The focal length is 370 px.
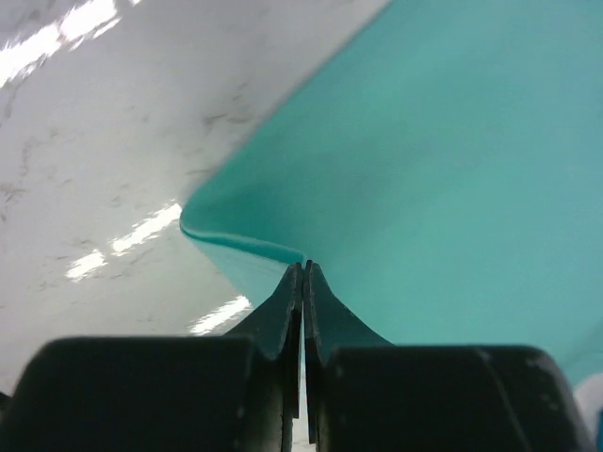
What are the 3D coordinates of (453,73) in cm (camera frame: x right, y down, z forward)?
(8.7, -9.2, 21.8)

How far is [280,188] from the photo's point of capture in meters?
0.218

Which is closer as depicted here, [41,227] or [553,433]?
[553,433]

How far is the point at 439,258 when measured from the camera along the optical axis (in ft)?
0.864

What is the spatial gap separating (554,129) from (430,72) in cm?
10.1

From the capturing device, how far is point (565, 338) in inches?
13.47

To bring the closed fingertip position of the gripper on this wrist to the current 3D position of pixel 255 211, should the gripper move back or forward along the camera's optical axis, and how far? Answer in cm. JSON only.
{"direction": "forward", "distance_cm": 7.0}

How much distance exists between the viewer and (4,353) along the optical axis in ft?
0.699

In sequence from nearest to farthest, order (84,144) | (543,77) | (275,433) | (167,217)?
(275,433)
(84,144)
(167,217)
(543,77)

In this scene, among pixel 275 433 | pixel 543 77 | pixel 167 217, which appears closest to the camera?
pixel 275 433

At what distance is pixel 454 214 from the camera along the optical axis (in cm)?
25.2

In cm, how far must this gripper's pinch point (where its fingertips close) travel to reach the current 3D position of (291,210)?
8.0

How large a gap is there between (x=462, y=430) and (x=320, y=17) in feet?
0.657

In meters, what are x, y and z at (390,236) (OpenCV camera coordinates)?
(0.055, 0.006, 0.244)

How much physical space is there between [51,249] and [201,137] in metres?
0.100

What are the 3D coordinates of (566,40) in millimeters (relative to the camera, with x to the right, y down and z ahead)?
(161, -116, 226)

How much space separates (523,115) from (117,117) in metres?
0.240

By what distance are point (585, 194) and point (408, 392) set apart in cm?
31.3

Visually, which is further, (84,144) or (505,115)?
(505,115)

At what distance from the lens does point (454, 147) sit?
23.4 cm

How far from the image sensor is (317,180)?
0.724 ft

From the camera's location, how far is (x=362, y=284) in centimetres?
24.7

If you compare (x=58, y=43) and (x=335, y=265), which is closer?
(x=58, y=43)

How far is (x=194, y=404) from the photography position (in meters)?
0.030

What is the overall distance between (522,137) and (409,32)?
0.106 m

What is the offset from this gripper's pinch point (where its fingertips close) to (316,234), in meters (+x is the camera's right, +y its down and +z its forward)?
(0.007, -0.014, 0.080)

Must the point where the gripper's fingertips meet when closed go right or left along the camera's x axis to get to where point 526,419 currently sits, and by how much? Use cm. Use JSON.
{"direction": "right", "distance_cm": 2.0}
